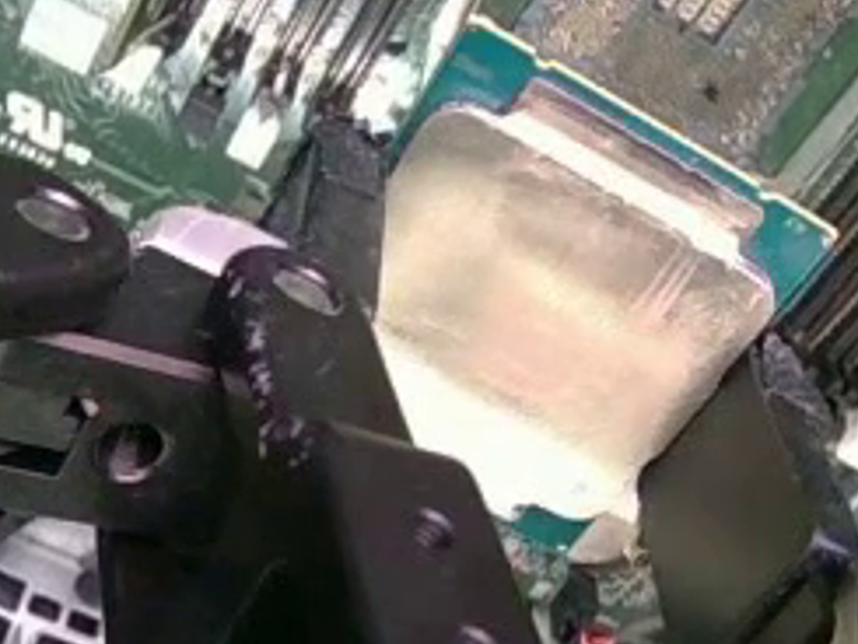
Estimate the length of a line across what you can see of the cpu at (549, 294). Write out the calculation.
Physical size ≈ 4.1 cm
Edges: (386, 196), (711, 391)
Apparent size = √((711 - 386)² + (391 - 196)²) = 379 px
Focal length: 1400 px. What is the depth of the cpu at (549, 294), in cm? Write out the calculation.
Distance = focal length · physical size / apparent size = 1400 · 4.1 / 379 = 15.1 cm
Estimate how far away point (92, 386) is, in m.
0.102
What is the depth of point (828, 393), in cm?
27.8
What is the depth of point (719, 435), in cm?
14.7
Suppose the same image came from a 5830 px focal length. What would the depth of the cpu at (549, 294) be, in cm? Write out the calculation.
Distance = focal length · physical size / apparent size = 5830 · 4.1 / 379 = 63.1 cm
